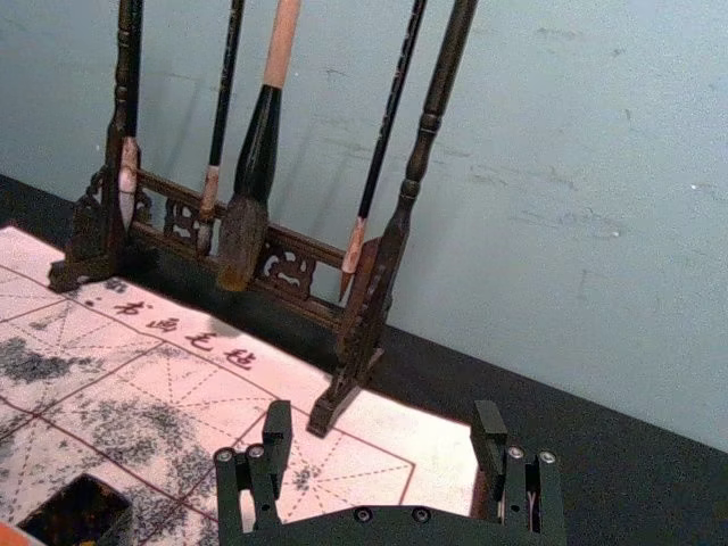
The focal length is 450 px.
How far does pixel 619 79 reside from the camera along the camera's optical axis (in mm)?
341

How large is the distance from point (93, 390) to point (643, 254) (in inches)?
16.58

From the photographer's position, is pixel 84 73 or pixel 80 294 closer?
pixel 80 294

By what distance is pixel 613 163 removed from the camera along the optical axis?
358mm

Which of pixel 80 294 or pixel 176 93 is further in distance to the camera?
pixel 176 93

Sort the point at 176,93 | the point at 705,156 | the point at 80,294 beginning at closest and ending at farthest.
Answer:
the point at 705,156
the point at 80,294
the point at 176,93

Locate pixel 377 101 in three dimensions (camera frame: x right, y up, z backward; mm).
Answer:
(14, 155, -403)

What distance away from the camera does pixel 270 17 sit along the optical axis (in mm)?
412

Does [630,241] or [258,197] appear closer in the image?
[258,197]

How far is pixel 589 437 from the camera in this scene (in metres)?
0.360

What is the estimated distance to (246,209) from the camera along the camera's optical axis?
11.76 inches

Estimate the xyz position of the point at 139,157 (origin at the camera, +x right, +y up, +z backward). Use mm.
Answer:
(-182, 95, -365)

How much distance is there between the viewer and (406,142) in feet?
1.318

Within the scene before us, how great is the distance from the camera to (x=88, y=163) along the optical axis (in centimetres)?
52.8

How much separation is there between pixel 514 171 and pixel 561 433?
22.0 centimetres

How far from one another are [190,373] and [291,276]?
0.323ft

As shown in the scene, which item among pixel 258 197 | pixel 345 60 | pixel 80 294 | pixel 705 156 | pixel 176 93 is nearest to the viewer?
pixel 258 197

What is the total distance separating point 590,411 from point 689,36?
0.305 metres

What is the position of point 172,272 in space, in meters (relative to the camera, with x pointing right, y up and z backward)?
(-0.188, 0.001, -0.444)

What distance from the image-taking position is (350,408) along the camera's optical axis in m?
0.323

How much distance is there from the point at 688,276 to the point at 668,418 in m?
0.132

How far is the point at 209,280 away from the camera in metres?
0.447

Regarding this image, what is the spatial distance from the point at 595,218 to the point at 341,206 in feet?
0.744
